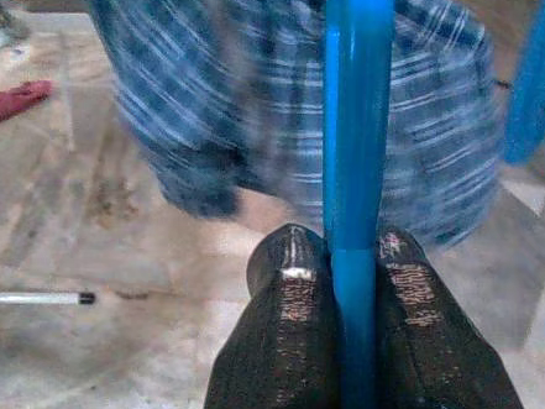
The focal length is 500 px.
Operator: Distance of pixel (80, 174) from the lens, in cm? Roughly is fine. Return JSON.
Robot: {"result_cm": 131}
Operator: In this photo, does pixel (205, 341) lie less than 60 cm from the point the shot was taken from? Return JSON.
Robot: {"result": false}
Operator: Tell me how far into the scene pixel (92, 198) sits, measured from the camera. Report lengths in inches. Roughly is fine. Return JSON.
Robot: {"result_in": 49}
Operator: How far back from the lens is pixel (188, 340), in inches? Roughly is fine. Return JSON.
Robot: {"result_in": 38}
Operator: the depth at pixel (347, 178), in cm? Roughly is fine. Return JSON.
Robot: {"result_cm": 7}
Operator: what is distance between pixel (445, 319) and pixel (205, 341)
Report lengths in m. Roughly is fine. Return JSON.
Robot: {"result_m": 0.93}
